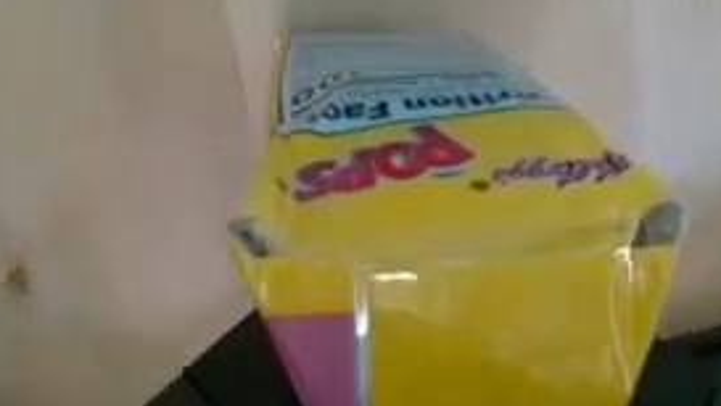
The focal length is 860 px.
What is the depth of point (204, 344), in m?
0.208
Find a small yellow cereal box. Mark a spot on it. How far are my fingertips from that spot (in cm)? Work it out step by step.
Where the fingertips would meet: at (435, 308), depth: about 10.9 cm
Small yellow cereal box: at (439, 262), depth: about 6.9 cm
Forward = object depth - fingertip depth = 6.9 - 10.9 = -4.0 cm
Right of the fingertips: about -0.4 cm
Down from the fingertips: about -1.1 cm
Straight-line distance = sqrt(forward^2 + right^2 + down^2) = sqrt((-4.0)^2 + (-0.4)^2 + (-1.1)^2) = 4.2 cm
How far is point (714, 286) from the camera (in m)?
0.232
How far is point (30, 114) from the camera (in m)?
0.184
